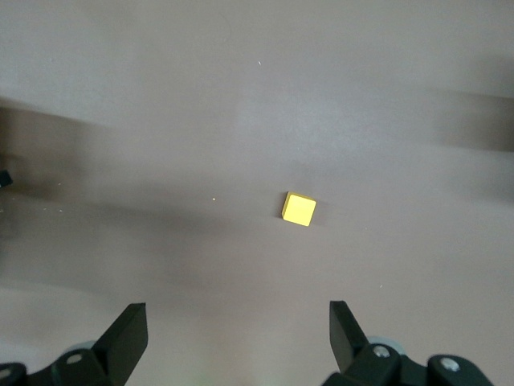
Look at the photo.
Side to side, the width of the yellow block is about 5.5cm.
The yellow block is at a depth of 57.4cm.
